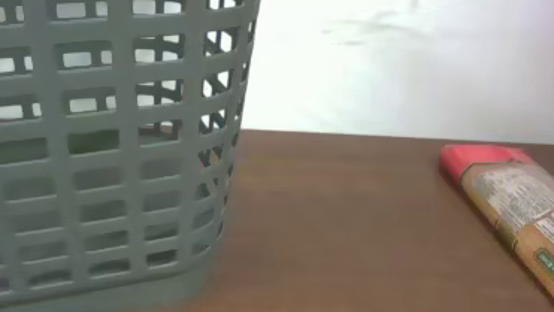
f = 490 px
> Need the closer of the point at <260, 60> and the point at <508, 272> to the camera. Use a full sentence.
Of the point at <260, 60> and the point at <508, 272>, nearest the camera position is the point at <508, 272>.
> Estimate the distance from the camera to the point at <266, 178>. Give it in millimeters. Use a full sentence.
The distance from the camera to the point at <266, 178> is 514mm.
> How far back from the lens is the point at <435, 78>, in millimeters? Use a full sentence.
The point at <435, 78> has a depth from the camera of 611mm.
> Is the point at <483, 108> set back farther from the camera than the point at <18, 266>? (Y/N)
Y
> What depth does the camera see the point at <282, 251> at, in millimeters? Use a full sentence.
Relative to the camera, the point at <282, 251> sits at a depth of 404mm.
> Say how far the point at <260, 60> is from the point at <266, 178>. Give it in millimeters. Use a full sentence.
The distance of the point at <260, 60> from the point at <266, 178> is about 163mm.
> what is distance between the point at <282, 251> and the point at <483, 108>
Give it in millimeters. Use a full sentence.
In the real scene, the point at <282, 251> and the point at <483, 108> are separated by 354mm, point to point.
